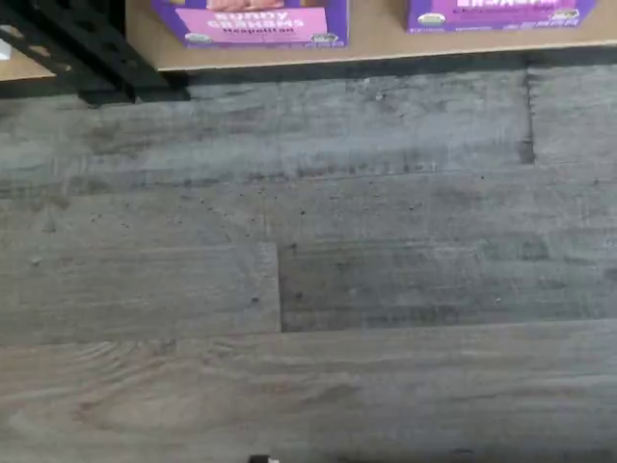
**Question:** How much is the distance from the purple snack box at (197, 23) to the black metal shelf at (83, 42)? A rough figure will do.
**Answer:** about 8 centimetres

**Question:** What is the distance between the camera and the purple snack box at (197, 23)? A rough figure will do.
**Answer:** about 43 centimetres

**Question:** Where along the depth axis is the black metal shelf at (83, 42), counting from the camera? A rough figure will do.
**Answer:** about 43 centimetres

